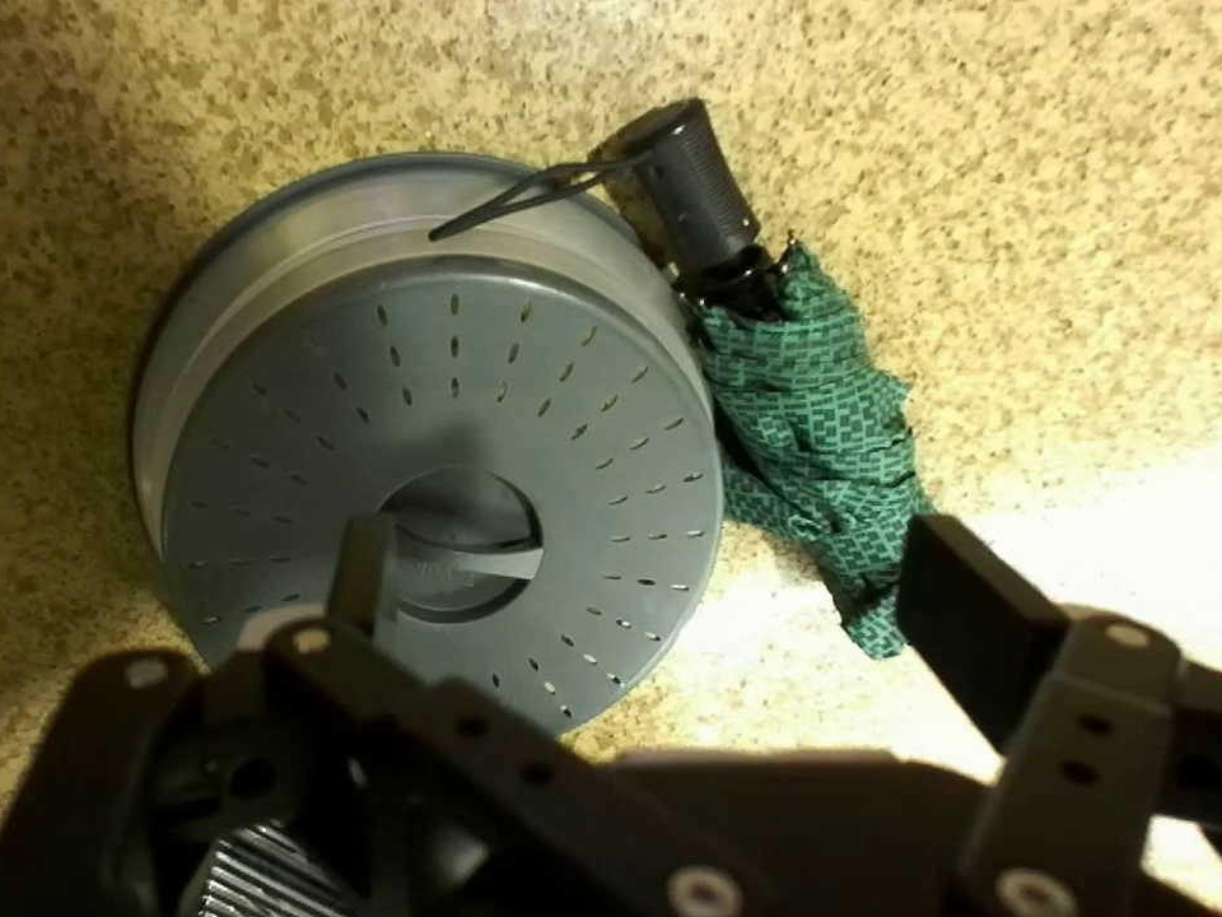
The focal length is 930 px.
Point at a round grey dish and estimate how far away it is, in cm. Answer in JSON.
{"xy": [448, 383], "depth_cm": 32.0}
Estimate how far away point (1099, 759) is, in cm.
8.8
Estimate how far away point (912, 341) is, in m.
0.432
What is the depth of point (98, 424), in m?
0.393
